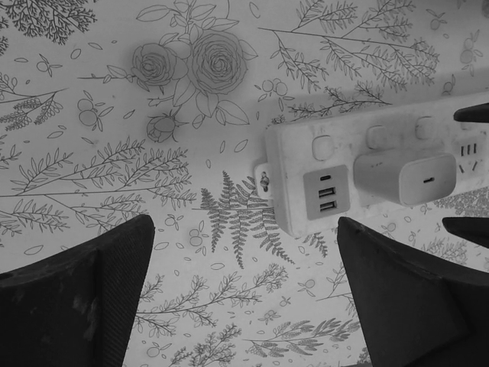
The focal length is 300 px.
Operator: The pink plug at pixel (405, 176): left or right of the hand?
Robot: Right.
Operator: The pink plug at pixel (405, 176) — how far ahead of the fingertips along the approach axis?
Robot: Approx. 3.2 centimeters.
